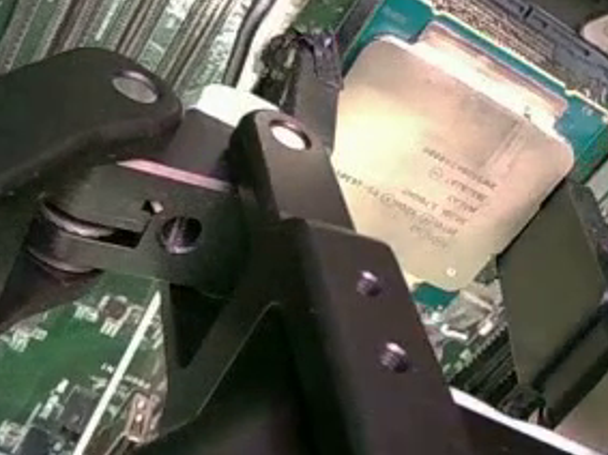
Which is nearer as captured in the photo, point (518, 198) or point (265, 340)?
point (265, 340)

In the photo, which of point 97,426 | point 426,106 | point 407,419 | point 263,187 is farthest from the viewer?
point 97,426

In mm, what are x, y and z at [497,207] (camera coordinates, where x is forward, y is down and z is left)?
(155, -4, -36)

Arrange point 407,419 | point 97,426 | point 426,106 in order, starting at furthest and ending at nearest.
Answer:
point 97,426 > point 426,106 > point 407,419

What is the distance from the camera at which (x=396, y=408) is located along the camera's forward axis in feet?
0.24

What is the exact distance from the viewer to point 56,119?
0.319ft

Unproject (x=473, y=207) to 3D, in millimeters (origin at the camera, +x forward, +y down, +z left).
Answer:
(155, -4, -31)

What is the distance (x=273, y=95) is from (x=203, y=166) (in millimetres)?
39

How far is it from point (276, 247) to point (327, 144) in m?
0.03

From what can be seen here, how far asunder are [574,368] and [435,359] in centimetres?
5.4

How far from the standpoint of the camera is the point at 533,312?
0.472 feet

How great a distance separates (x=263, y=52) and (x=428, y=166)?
1.46 inches

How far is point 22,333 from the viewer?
206 mm

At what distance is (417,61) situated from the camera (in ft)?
0.46

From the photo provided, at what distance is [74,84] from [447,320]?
0.358 ft

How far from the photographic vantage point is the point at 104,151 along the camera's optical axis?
0.328ft

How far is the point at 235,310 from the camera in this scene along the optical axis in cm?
9.9

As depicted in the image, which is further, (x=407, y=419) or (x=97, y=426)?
(x=97, y=426)

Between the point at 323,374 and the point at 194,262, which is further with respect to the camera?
the point at 194,262

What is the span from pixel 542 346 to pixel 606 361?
0.68 inches

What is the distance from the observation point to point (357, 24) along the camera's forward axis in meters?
0.15

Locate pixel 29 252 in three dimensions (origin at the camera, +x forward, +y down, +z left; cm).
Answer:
(10.6, 0.3, 3.3)

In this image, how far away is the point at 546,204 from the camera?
15.5 cm
